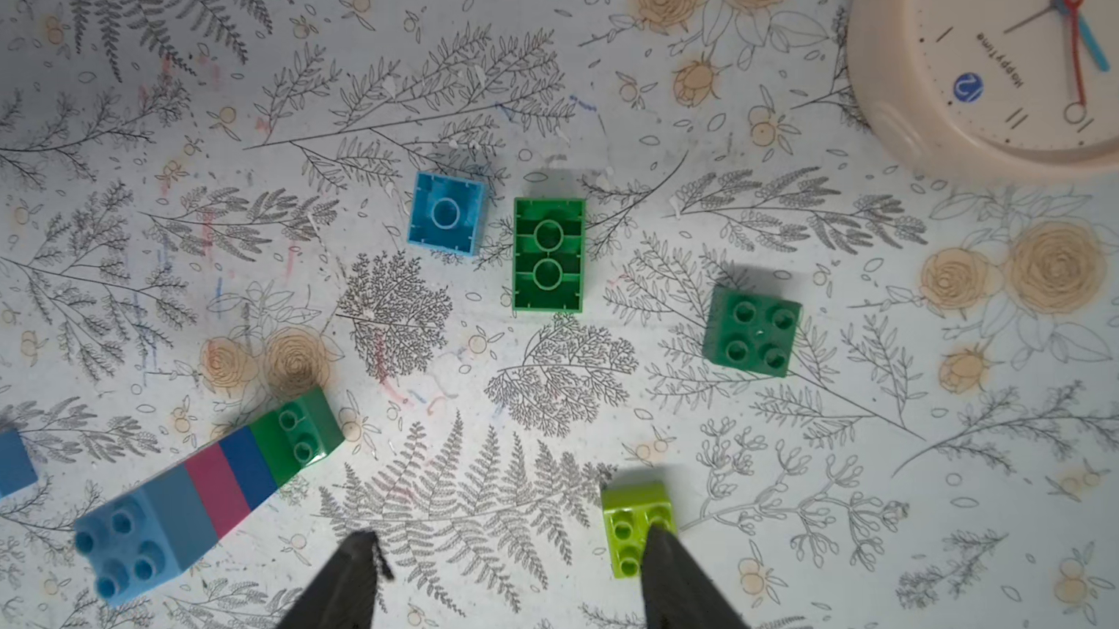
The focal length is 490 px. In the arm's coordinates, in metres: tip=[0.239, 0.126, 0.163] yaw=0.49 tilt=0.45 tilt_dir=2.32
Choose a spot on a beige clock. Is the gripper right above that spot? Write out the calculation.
Beige clock: at (1036, 18)
Where the gripper would land: (548, 375)
Error right in the picture ≈ 0.185 m
Error up in the picture ≈ 0.141 m
Picture right, in the arm's axes = (cos(yaw), sin(yaw)) = (cos(0.49), sin(0.49)) = (0.882, 0.471)
Picture up, in the arm's axes = (-sin(yaw), cos(yaw)) = (-0.471, 0.882)
Move = error right × picture right + error up × picture up = 0.185 × (0.882, 0.471) + 0.141 × (-0.471, 0.882) = (0.097, 0.211) m
Target = tip + move = (0.239, 0.126) + (0.097, 0.211) = (0.336, 0.337) m
Length of the move = √(0.097² + 0.211²) = 0.232 m
Lined up (within 0.02 m)? 0.232 ≥ 0.02, so no
